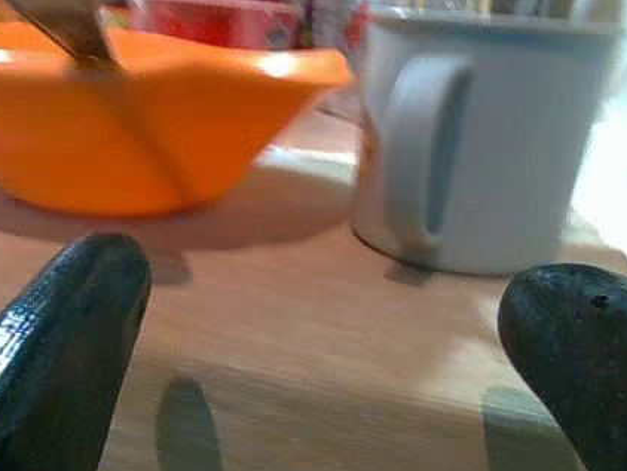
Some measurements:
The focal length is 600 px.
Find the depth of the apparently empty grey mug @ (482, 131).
Looks like 17.5 cm.

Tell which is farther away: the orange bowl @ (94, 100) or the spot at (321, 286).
The spot at (321, 286) is further.

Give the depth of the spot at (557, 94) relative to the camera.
Its depth is about 17.5 cm.

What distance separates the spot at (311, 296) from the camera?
The camera is 17.1 cm from the spot at (311, 296).

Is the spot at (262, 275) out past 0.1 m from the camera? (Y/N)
Y

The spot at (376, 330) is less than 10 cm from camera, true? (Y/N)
N

